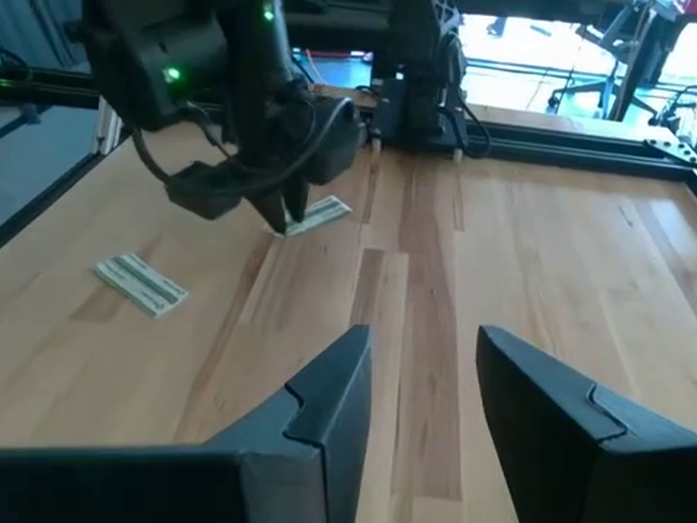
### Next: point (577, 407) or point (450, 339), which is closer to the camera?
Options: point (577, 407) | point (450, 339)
point (577, 407)

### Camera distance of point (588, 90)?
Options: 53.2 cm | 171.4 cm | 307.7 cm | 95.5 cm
307.7 cm

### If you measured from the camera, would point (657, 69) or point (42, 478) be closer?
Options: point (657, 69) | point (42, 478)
point (42, 478)

